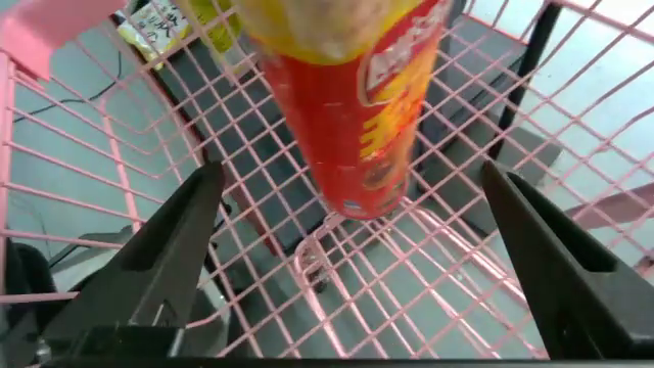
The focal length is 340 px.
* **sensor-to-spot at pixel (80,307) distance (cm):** 6.6
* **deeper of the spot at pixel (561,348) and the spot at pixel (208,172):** spot at pixel (208,172)
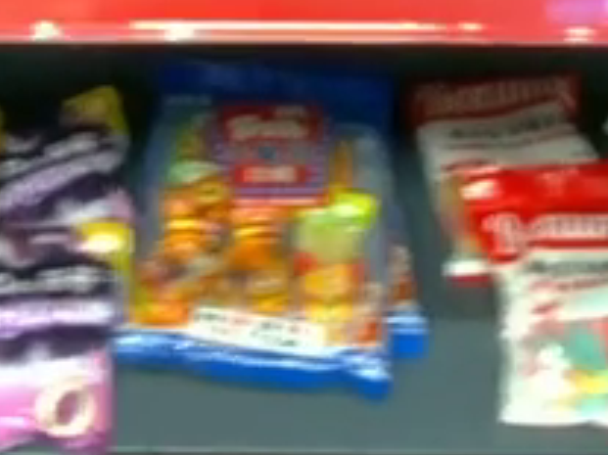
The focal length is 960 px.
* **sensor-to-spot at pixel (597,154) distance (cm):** 59.5
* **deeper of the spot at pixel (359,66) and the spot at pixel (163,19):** spot at pixel (359,66)
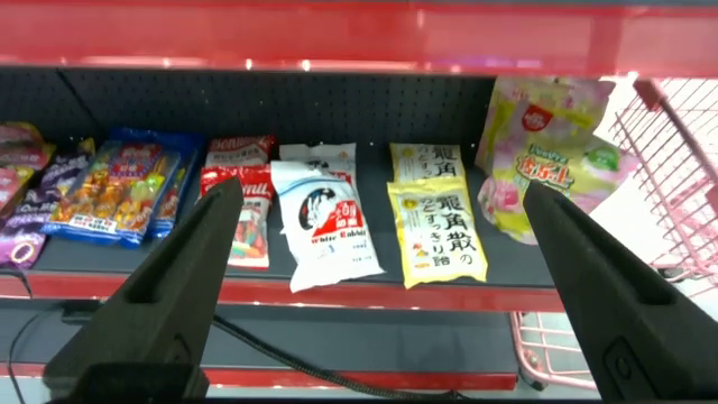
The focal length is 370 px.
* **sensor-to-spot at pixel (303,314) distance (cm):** 74.7
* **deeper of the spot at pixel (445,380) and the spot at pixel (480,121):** spot at pixel (445,380)
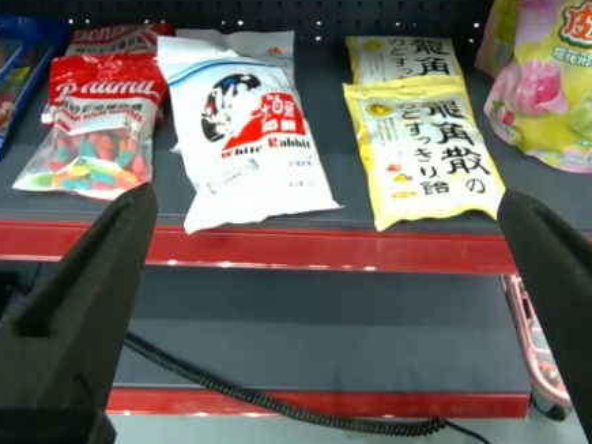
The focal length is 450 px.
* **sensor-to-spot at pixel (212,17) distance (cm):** 46.0
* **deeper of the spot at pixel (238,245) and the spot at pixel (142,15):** spot at pixel (142,15)
